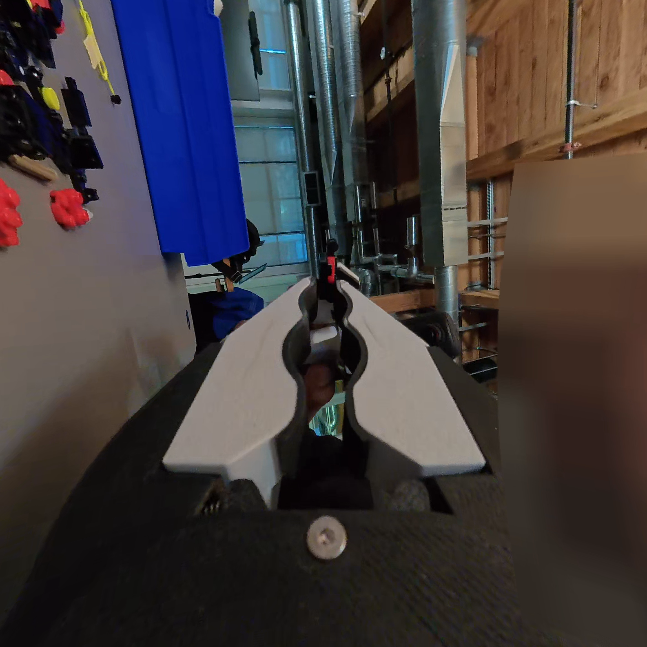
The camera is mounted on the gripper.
**Question:** Would pixel (26, 493) be more than 0.2 metres from the camera in this shot? Reply YES or NO.
**Answer:** NO

**Question:** Would pixel (370, 123) be more than 9 metres from the camera in this shot? Reply YES or NO.
**Answer:** NO

**Question:** Would pixel (453, 478) be more than 0.05 metres from the camera in this shot? Reply YES or NO.
**Answer:** YES

